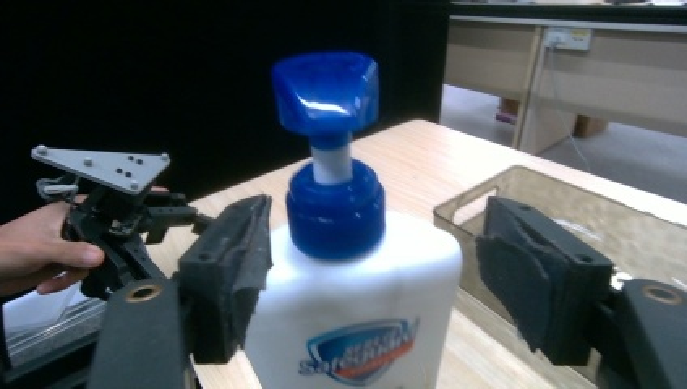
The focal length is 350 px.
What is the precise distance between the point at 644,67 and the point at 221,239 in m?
1.73

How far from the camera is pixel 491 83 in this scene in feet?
5.81

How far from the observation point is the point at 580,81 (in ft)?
4.80

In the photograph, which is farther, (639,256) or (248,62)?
(248,62)

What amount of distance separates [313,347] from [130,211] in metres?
0.24

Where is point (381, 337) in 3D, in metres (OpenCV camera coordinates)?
(0.015, 0.056, 0.138)

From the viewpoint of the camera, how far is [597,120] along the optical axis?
6.500 feet

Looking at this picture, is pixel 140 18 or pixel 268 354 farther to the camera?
pixel 140 18

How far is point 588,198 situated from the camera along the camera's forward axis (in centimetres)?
36.9

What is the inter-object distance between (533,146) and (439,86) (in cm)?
71.2

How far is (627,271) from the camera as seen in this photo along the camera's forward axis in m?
0.36

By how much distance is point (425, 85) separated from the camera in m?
1.51

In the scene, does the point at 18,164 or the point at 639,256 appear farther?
the point at 18,164

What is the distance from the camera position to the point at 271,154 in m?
1.51

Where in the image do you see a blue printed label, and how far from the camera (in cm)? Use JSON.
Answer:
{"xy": [362, 355], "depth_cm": 14.0}

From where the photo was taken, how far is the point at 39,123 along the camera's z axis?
3.277ft

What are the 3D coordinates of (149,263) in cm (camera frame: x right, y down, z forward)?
(-16.6, 5.8, 30.1)

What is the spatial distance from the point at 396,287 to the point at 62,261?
0.908 ft
